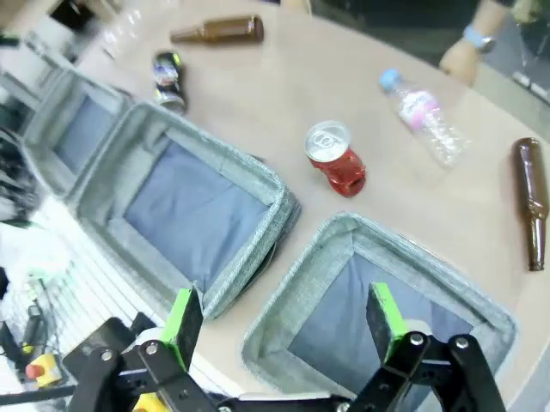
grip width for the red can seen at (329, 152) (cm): 4.4
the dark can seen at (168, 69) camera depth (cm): 51.5
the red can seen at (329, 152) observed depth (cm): 32.4
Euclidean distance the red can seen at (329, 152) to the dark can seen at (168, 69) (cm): 37.8
